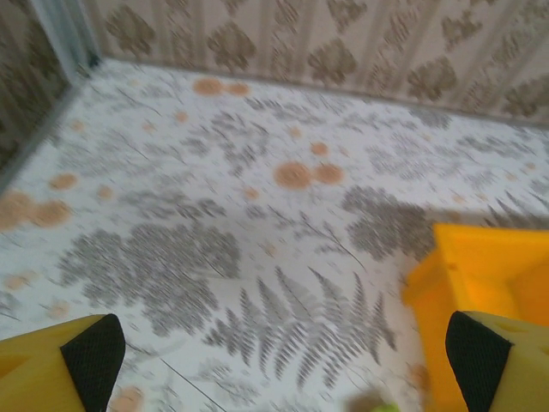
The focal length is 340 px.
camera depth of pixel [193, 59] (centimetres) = 48.2
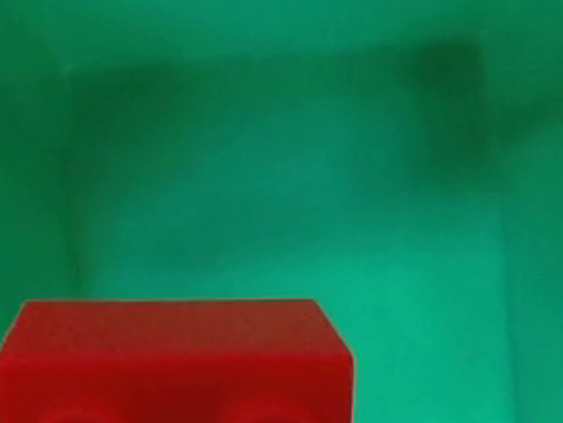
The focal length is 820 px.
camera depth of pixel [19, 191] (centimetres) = 14.2
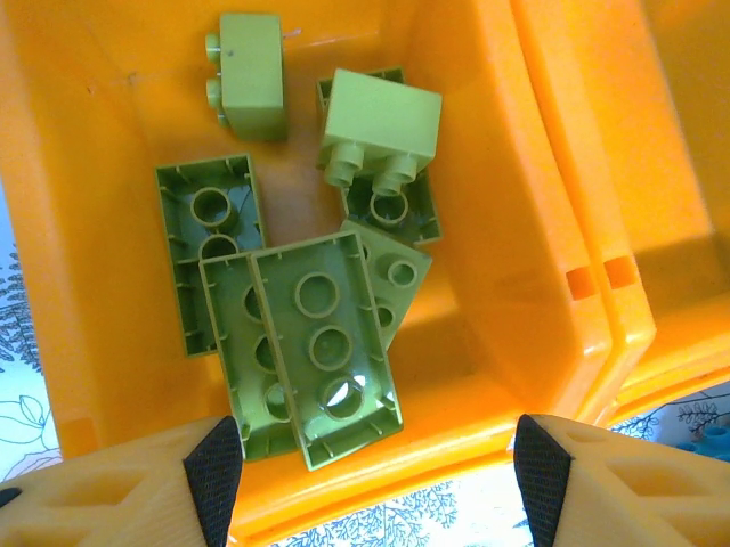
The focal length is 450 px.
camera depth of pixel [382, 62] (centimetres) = 17.9
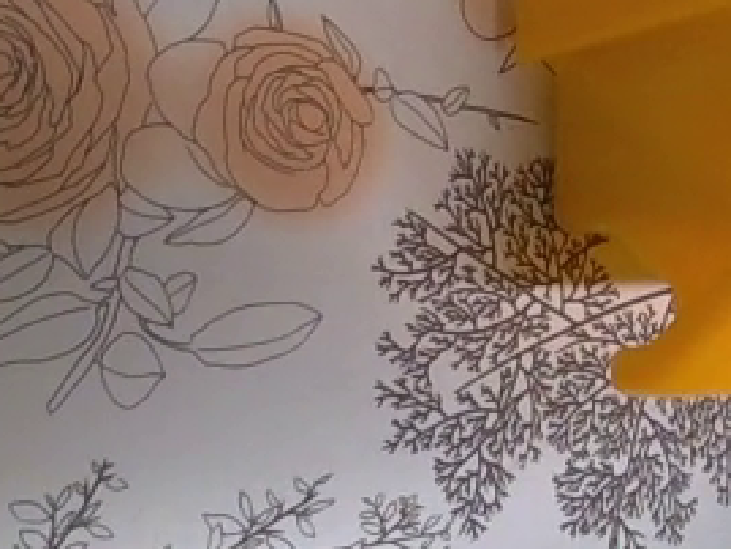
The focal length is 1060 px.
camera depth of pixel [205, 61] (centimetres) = 14.4
